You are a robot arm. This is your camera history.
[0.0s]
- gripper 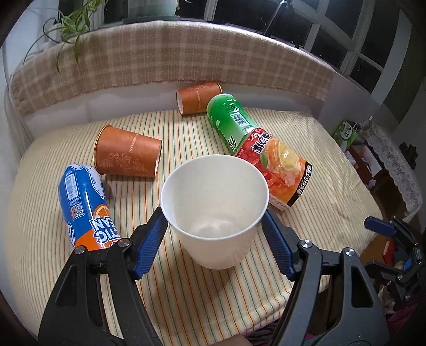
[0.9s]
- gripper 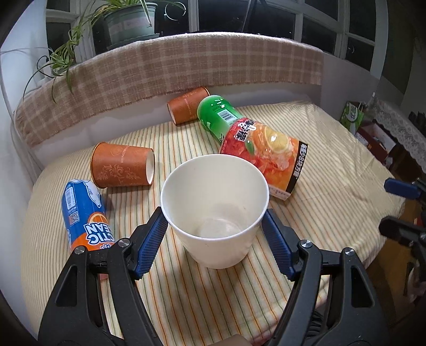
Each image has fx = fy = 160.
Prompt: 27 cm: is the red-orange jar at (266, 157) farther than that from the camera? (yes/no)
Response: no

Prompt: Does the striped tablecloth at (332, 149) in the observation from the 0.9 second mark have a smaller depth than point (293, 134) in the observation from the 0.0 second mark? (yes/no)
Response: yes

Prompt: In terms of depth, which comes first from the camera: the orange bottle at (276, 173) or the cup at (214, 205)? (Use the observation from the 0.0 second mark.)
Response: cup

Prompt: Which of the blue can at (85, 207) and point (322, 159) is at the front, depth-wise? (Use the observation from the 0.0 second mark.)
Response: blue can at (85, 207)

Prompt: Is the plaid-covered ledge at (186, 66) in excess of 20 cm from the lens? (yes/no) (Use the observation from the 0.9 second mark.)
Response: yes

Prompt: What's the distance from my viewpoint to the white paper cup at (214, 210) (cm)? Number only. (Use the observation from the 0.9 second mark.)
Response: 16.2

